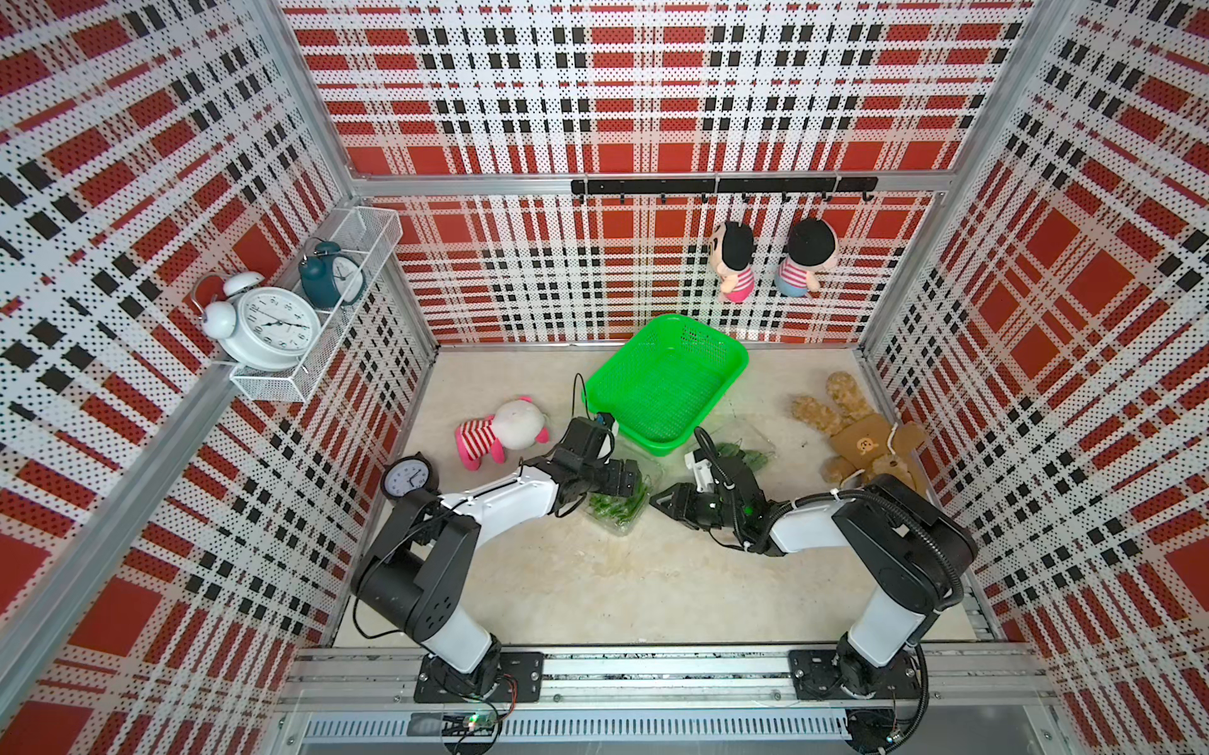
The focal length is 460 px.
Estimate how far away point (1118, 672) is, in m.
0.639
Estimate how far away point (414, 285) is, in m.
1.126
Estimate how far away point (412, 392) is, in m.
1.208
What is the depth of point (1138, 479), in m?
0.609
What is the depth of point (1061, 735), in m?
0.710
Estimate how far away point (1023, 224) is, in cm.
78.5
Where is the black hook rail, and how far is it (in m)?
(784, 185), 0.910 m
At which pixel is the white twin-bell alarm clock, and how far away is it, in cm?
(257, 328), 62.3 cm
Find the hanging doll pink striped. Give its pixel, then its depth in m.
(731, 250), 0.956 m
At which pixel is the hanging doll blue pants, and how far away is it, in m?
(812, 244), 0.938 m
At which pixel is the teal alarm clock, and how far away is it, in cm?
(330, 278), 72.4 cm
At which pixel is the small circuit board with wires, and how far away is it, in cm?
(463, 723), 70.9 cm
